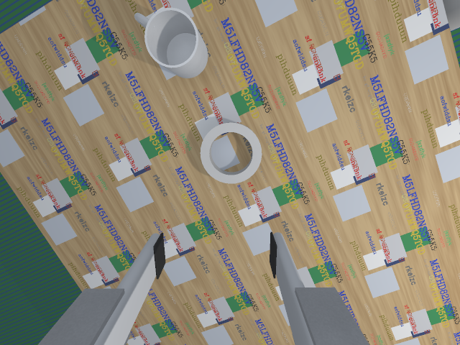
### How far in front of the tool tip does the mug seen at (175,42) sit along the tool axis, ignoring sideways offset?
29.6cm

### Figure out whether the mug seen at (175,42) lies left or right of the hand.
left

### Give me the side offset to point (418,158), measured from the fingertips.
right by 34.4cm

### Looking at the image, does point (246,198) sit to the right of the end effector? Answer yes or no.
yes

### Side of point (119,113) with respect to the end effector: left or right?
left

### State the lateral offset of the roll of tape seen at (231,175) with respect to the gripper tips.
right by 0.9cm

### How far away along the pointing direction is point (119,113) from the gripper fingertips?
30.4cm

